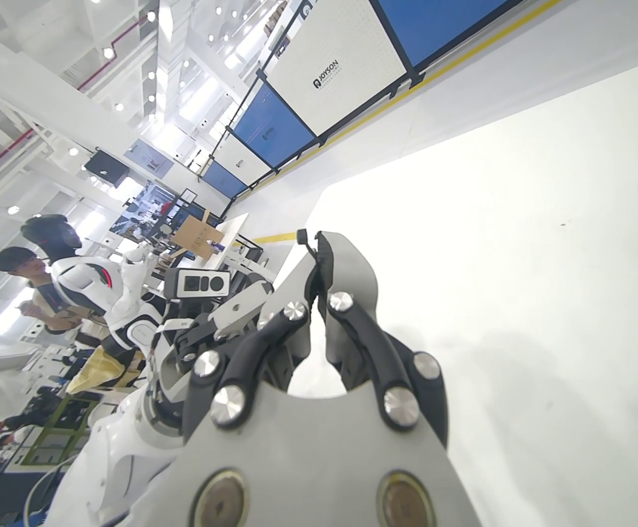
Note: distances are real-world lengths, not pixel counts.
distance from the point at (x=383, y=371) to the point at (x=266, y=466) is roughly 1.5 inches
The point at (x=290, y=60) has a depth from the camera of 104.4 inches.
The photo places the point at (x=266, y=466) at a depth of 2.1 inches.
